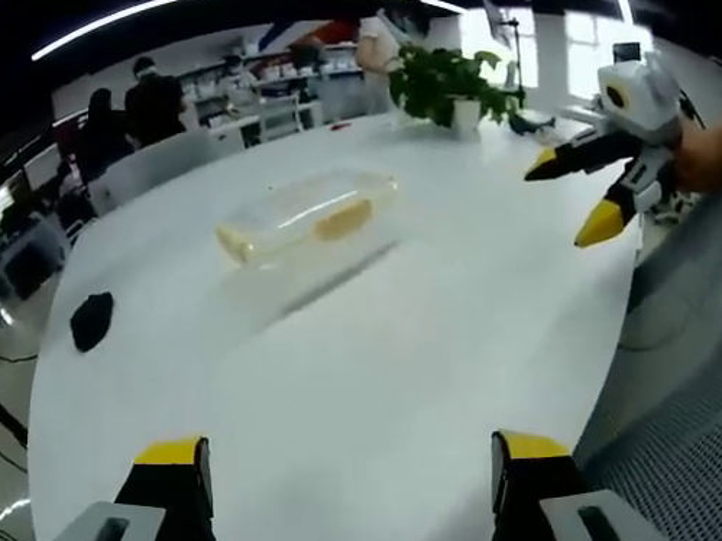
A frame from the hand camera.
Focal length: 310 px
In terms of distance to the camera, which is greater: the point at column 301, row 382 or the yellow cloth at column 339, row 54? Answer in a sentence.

I can't tell, because I don't see any yellow cloth.

Locate a potted plant with one point.

column 449, row 87

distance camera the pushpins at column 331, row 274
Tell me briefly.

I can't find the pushpins in this picture.

